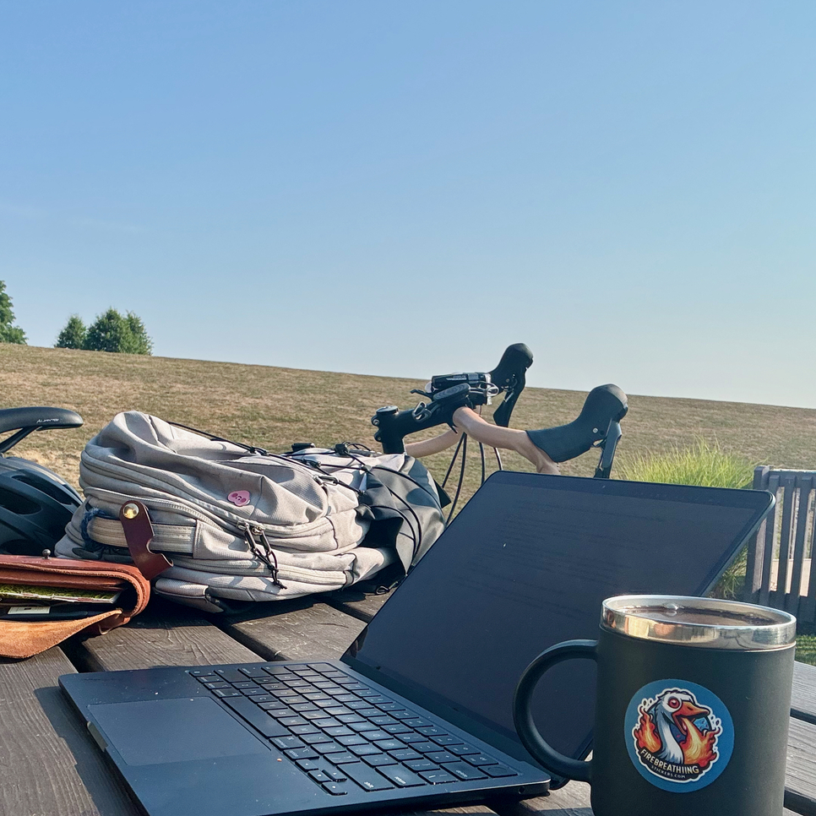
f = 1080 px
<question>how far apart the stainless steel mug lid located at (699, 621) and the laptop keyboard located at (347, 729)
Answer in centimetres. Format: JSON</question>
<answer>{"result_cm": 20.8}</answer>
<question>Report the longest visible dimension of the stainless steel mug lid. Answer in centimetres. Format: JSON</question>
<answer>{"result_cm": 8.1}</answer>
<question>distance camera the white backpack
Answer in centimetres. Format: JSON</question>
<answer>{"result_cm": 97.2}</answer>
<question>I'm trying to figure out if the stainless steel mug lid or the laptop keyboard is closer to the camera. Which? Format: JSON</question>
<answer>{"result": "stainless steel mug lid"}</answer>
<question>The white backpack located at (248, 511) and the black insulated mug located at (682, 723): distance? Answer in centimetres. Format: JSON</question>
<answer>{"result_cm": 58.8}</answer>
